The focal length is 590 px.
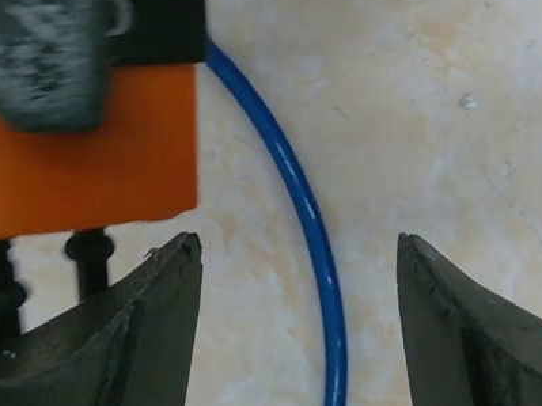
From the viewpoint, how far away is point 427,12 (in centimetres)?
28.9

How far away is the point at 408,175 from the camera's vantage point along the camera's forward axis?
296 mm

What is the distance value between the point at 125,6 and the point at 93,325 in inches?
1.90

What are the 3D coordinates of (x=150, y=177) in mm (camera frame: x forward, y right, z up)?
(95, -19, 4)

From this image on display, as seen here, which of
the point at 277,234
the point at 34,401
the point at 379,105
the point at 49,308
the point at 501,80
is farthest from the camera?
the point at 49,308

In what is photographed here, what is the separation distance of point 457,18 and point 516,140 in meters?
0.068

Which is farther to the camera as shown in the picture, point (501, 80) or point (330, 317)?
point (330, 317)

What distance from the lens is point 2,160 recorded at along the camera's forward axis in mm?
86

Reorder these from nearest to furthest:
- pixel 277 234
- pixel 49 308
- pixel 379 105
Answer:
pixel 379 105, pixel 277 234, pixel 49 308

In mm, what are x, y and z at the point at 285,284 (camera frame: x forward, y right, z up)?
(323, 9, -44)

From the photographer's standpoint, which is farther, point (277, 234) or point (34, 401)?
point (277, 234)

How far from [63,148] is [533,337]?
74mm

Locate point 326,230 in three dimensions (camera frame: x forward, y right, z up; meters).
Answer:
(0.313, 0.030, -0.014)

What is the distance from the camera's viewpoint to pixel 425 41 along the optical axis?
0.290m

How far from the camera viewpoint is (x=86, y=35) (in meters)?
0.079

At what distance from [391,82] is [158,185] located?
22.5 cm

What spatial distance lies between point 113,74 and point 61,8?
14mm

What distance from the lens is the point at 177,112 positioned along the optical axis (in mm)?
96

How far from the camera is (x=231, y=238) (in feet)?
1.100

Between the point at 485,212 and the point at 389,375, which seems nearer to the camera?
the point at 485,212

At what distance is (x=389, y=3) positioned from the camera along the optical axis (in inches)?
11.67

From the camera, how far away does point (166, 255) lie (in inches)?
5.05

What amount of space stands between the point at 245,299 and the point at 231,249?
2.9 centimetres
